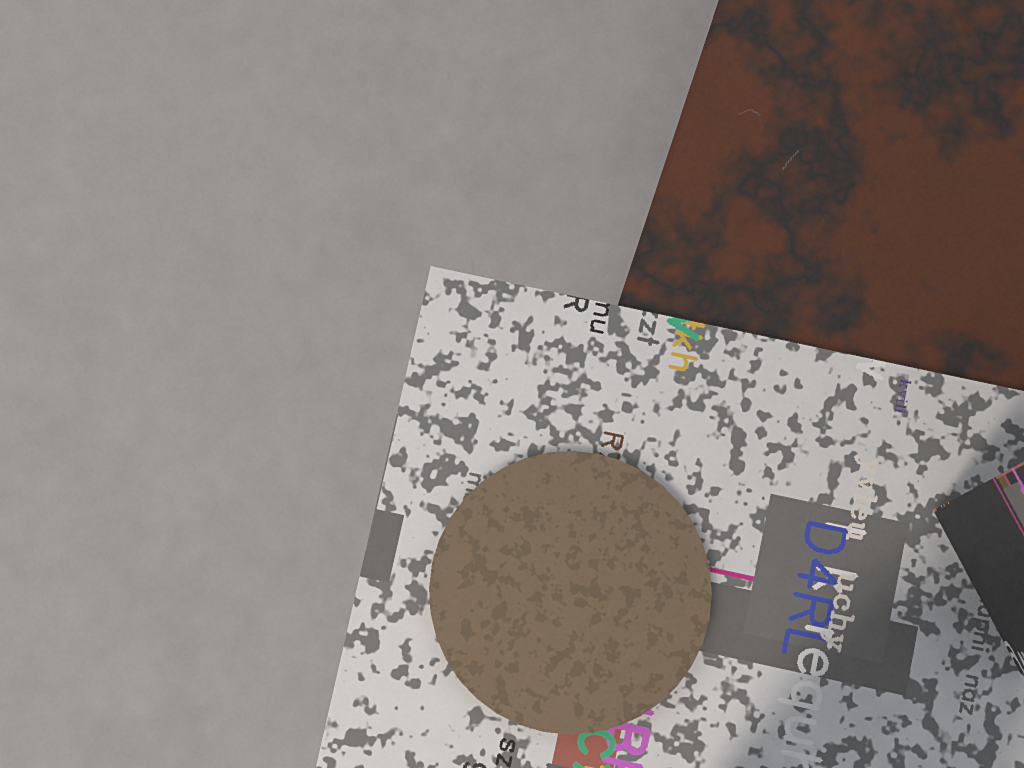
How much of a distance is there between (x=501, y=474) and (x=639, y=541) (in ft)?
0.156

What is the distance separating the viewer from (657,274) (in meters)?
0.665

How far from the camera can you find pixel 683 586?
0.643 metres

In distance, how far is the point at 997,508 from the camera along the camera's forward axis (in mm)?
572

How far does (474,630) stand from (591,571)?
40mm

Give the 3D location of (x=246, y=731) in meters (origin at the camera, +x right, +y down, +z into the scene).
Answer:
(-0.169, 0.222, 1.327)

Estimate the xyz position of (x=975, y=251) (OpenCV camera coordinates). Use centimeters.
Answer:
(14.8, -4.2, 66.4)

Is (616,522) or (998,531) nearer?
(998,531)

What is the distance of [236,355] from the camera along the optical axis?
1366 millimetres

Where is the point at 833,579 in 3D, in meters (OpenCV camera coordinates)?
(0.100, 0.061, 0.646)

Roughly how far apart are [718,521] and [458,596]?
84 mm

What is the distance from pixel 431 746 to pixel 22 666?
2.484 feet

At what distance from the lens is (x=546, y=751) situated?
639 mm

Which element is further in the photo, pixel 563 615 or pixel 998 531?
pixel 563 615

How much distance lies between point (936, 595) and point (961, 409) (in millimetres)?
59

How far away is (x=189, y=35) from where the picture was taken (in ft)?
4.596

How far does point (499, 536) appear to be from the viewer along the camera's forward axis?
646mm

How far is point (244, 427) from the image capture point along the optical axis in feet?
4.456

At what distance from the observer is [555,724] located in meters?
0.637

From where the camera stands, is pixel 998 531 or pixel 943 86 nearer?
pixel 998 531

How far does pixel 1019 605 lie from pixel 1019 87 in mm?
176
